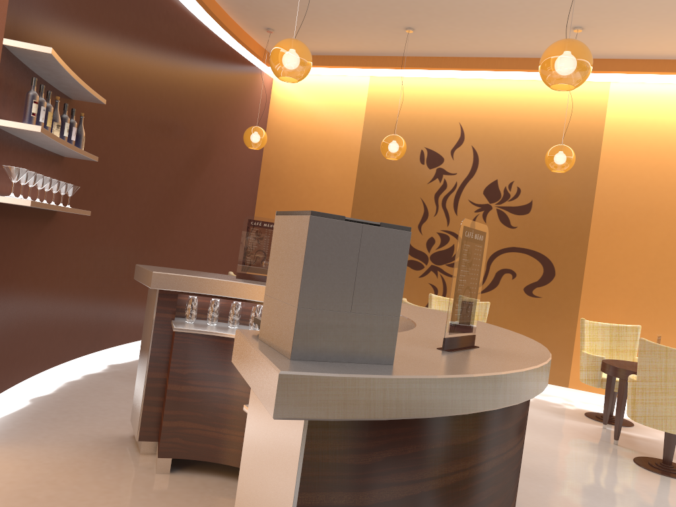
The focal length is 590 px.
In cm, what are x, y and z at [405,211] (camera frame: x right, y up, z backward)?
(91, 57, -796)

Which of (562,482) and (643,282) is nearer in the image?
(562,482)

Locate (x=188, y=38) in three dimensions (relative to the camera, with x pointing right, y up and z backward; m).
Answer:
(-1.68, 2.41, -6.58)

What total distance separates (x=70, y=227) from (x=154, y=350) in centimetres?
189

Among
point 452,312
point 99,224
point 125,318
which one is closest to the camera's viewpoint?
point 452,312

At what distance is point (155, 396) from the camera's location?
3479 mm

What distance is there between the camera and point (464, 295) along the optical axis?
6.19 feet

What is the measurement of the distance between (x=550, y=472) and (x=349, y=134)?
540cm

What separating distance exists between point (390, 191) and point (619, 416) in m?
4.07

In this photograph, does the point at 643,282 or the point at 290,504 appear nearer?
the point at 290,504

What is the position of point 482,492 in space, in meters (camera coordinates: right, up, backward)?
(0.41, -0.67, -1.64)

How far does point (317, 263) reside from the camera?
1.33 metres

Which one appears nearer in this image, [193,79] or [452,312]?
[452,312]

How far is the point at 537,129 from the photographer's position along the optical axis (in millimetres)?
7419

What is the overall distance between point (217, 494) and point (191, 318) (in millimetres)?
981

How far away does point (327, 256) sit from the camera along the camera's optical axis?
4.40 feet

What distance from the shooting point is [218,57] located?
7.29 metres

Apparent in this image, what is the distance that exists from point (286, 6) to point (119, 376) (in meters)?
4.30

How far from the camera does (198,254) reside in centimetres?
746

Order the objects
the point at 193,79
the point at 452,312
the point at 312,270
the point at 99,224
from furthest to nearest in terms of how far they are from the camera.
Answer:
1. the point at 193,79
2. the point at 99,224
3. the point at 452,312
4. the point at 312,270

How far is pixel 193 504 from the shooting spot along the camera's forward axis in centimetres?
295

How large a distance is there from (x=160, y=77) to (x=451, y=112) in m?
3.76

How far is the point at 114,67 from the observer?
5185mm
